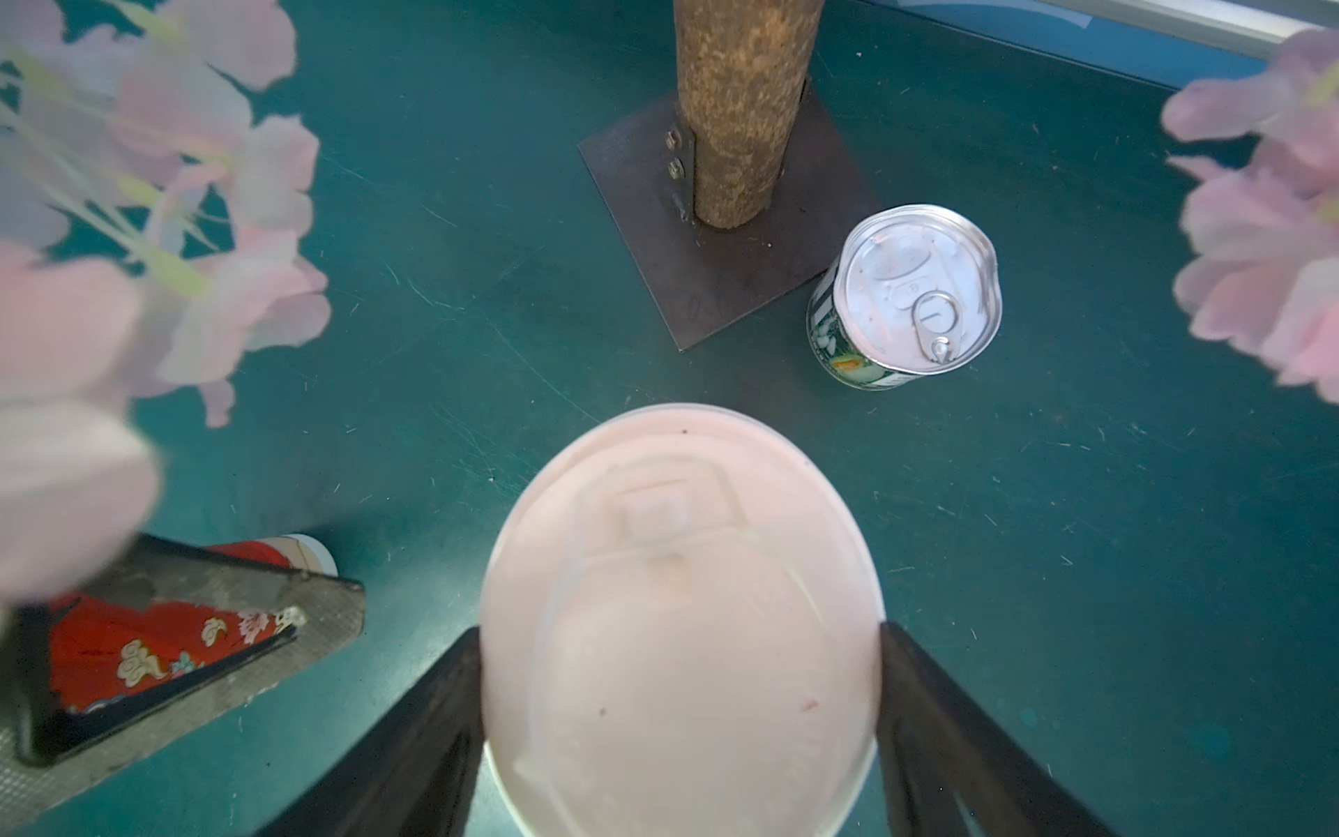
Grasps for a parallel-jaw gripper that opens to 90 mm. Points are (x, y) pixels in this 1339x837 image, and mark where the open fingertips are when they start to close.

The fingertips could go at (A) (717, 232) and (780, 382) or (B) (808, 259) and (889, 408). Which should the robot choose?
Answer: B

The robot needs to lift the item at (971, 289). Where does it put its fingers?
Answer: [[832, 243], [949, 382]]

